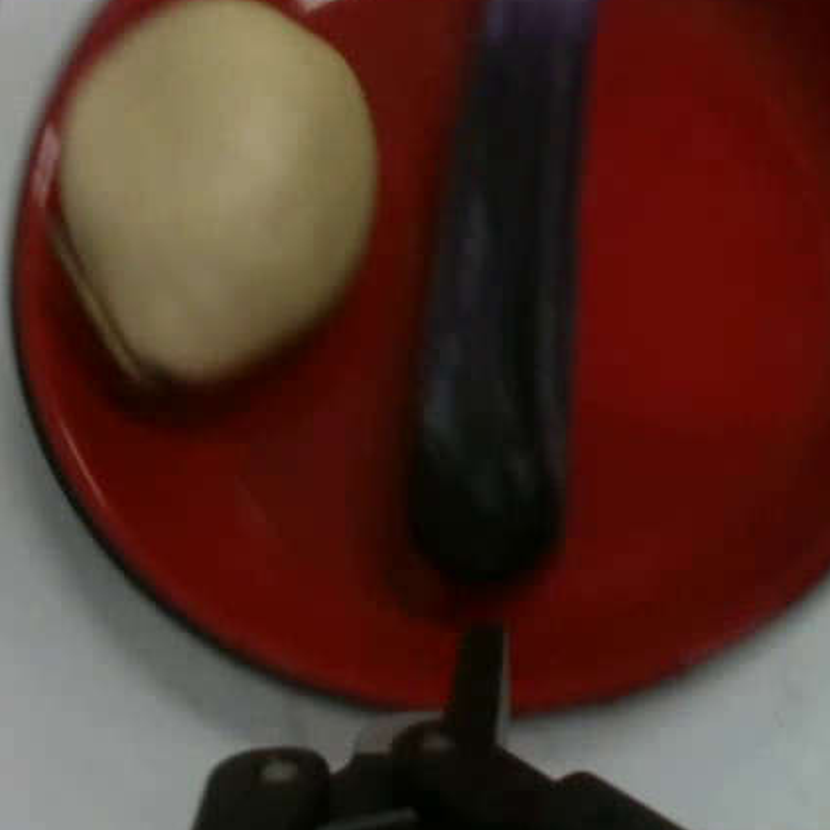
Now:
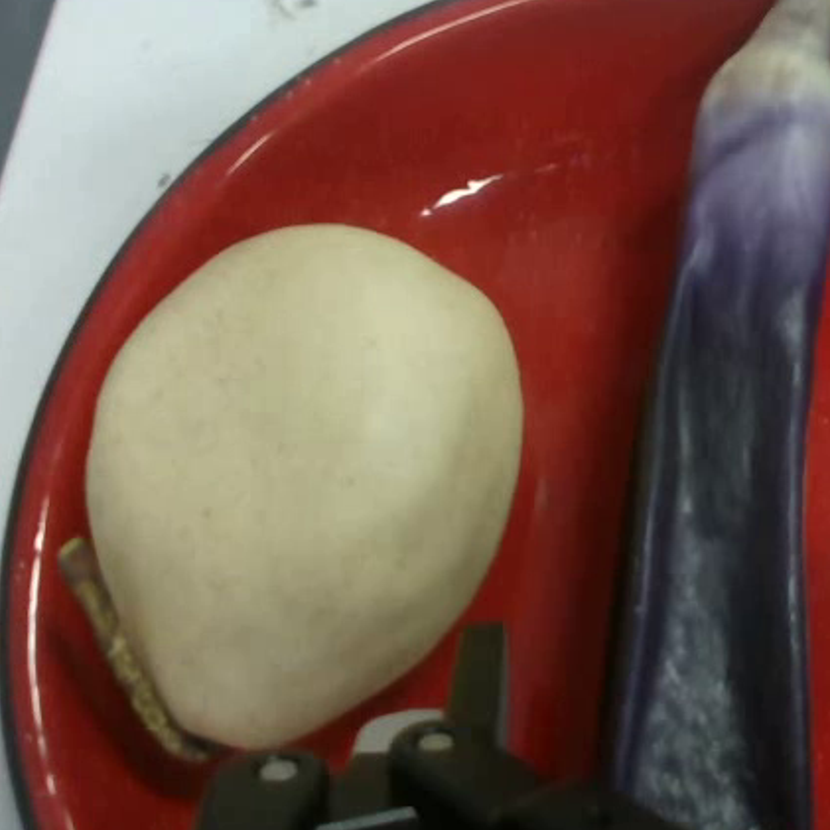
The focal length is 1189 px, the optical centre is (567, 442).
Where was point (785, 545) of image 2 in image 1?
[550, 231]
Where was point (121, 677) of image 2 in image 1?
[93, 319]
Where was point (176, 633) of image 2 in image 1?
[127, 287]
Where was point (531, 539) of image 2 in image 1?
[394, 253]
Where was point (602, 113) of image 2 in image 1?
out of view
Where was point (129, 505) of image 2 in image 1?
[91, 201]
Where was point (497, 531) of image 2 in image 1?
[358, 235]
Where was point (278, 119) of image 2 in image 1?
out of view
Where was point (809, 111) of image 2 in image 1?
out of view
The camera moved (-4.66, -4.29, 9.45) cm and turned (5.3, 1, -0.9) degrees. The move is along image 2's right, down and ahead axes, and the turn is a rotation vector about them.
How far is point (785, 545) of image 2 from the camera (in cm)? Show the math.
Same point in image 1: (550, 231)
Lens distortion: small
Without the rotation = (550, 231) rotated by (-5.3, -1, 0.9) degrees = (532, 342)
Shift in x = 532 - 785 = -253 px
Pixels from centre = 532 - 567 = -35 px
Depth = (focal length * move right - pixels from centre * move ahead) / shift = (1189 * (-4.66) - (-35) * 9.45) / (-253) = (-5540.74 - (-330.75)) / (-253) = -5209.99 / (-253) = 20.6 cm
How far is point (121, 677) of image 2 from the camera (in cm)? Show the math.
Same point in image 1: (93, 319)
Lens distortion: small
Without the rotation = (93, 319) rotated by (-5.3, -1, 0.9) degrees = (73, 421)
Shift in y = 421 - 677 = -256 px
Pixels from centre = 421 - 442 = -21 px
Depth = (focal length * move down - pixels from centre * move ahead) / shift = (1189 * (-4.29) - (-21) * 9.45) / (-256) = (-5100.81 - (-198.45)) / (-256) = -4902.36 / (-256) = 19.1 cm
